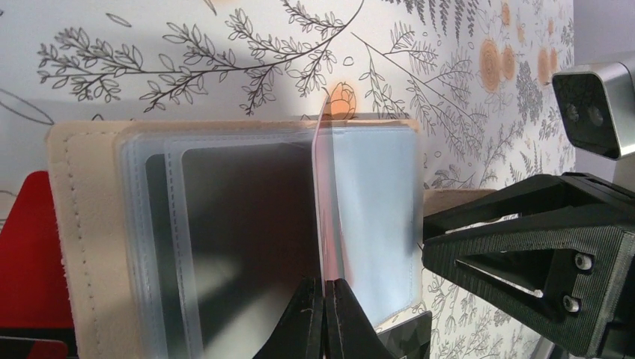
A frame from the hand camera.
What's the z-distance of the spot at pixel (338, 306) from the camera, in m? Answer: I'd say 0.073 m.
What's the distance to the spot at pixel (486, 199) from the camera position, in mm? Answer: Looks like 178 mm.
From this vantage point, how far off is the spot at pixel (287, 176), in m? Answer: It's 0.106 m away.
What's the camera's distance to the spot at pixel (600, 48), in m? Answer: It's about 0.468 m away.
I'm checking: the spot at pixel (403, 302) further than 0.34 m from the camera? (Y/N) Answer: N
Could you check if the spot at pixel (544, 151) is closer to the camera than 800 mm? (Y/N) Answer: Y
